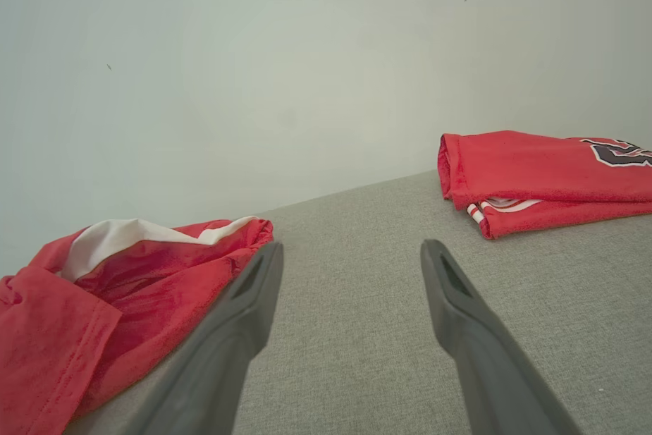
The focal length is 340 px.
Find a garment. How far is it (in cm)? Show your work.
Location: (136, 308)
Edges: (29, 264), (132, 383)
Apparent size = √((132 - 29)² + (383 - 264)²) = 157 px
True size ≈ 11.2 cm
Depth = focal length × true size / apparent size = 340 × 11.2 / 157 = 24.3 cm
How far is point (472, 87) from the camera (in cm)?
58.3
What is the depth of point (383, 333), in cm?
23.8
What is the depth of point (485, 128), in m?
0.615
